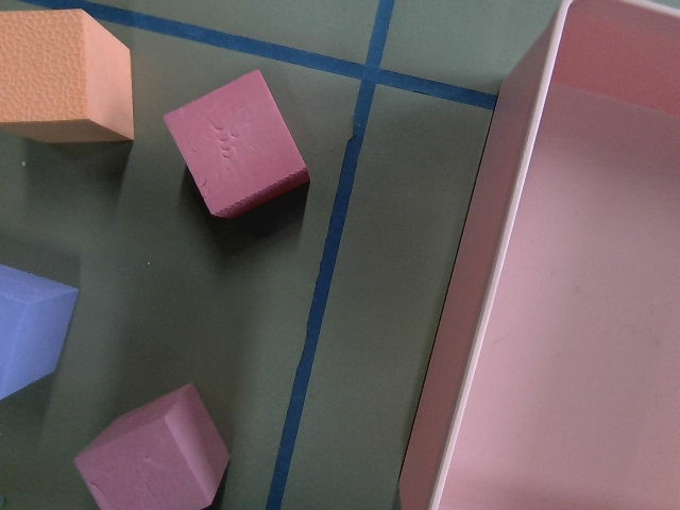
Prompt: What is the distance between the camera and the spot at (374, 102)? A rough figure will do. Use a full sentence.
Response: From where the picture was taken, the spot at (374, 102) is about 333 mm away.

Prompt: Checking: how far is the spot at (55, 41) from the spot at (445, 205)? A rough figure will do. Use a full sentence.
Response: The 3D distance between the spot at (55, 41) and the spot at (445, 205) comes to 253 mm.

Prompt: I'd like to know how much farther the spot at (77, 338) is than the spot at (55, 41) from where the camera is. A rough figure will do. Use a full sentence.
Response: Along the optical axis, the spot at (77, 338) is offset behind the spot at (55, 41) by 69 mm.

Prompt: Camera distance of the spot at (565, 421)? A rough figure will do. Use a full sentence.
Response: From the lens, the spot at (565, 421) is about 346 mm away.

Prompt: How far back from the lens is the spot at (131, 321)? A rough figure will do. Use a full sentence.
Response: The camera depth at the spot at (131, 321) is 338 mm.

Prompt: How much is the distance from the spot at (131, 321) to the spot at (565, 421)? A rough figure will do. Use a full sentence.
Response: The Euclidean distance from the spot at (131, 321) to the spot at (565, 421) measures 311 mm.

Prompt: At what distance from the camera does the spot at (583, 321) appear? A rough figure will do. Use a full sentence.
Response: The distance from the camera to the spot at (583, 321) is 343 mm.

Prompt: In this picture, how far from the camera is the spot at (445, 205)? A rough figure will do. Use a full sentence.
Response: The depth of the spot at (445, 205) is 337 mm.

